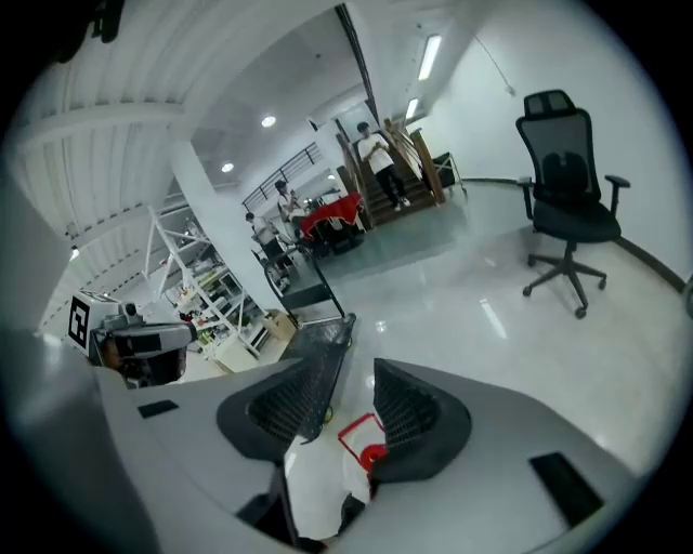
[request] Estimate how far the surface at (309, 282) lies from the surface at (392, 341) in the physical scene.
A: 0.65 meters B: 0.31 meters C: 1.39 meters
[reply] C: 1.39 meters
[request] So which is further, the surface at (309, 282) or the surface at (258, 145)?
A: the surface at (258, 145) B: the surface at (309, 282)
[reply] A: the surface at (258, 145)
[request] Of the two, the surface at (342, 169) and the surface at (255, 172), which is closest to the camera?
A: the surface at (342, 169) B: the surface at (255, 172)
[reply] A: the surface at (342, 169)
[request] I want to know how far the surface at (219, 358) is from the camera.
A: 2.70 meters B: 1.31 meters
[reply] B: 1.31 meters
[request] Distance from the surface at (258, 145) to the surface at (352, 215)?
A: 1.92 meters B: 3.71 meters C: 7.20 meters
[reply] C: 7.20 meters
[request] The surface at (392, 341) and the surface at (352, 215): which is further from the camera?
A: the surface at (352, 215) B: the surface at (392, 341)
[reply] A: the surface at (352, 215)
